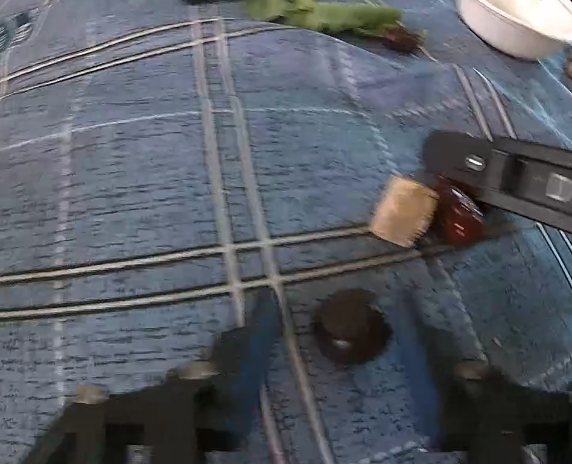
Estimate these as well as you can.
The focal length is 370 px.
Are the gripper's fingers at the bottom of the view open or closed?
Open

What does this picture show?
A gripper's view of a blue cloth with pale crossing lines, with a dark round item between the fingers and a small tan block, dark red items, a grey device, something green and part of a bowl further away.

From the camera's point of view, is the point at (x=207, y=40) or the point at (x=466, y=40) farther away?
point at (x=466, y=40)

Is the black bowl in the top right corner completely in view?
The bowl in the top right corner is white, not black, and it is only partly in view.

Looking at this photo, would you say the point at (x=480, y=94) is nearer to the camera than the point at (x=367, y=358)? (Y/N)
N

distance from camera to the dark date seen at (x=351, y=334), in cm?
11.4

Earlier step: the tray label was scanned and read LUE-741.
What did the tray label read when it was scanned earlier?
The tray label read LUE-741.

